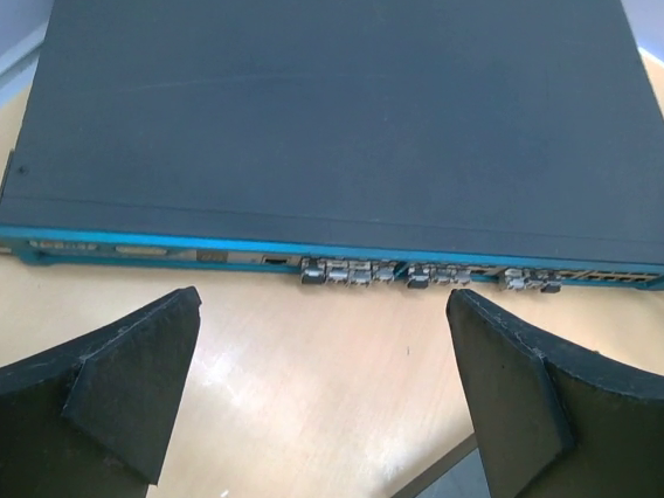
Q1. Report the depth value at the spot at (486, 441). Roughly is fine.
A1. Approximately 12 centimetres

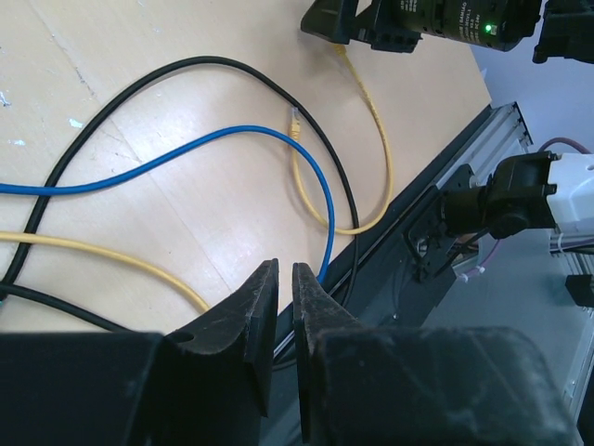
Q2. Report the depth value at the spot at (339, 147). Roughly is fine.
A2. Approximately 42 centimetres

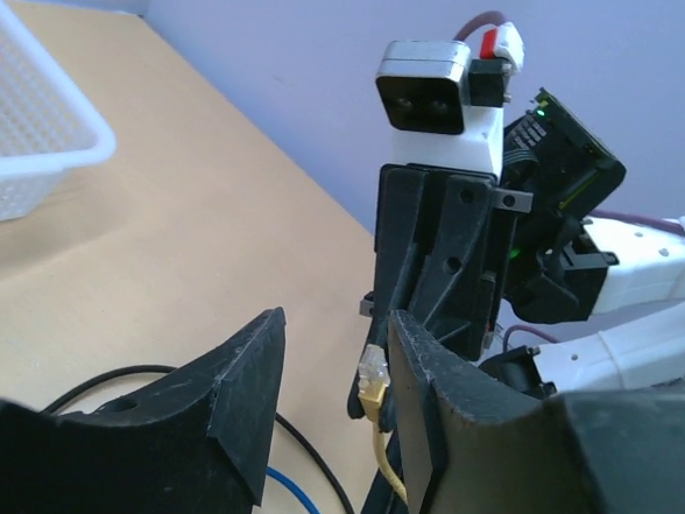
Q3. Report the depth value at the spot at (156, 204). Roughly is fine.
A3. Approximately 50 centimetres

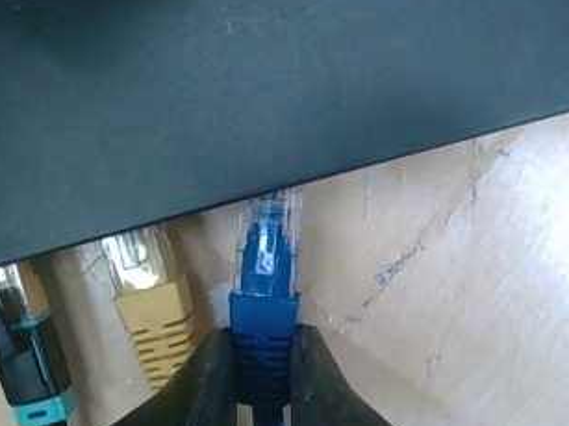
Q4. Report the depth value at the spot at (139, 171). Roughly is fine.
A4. Approximately 13 centimetres

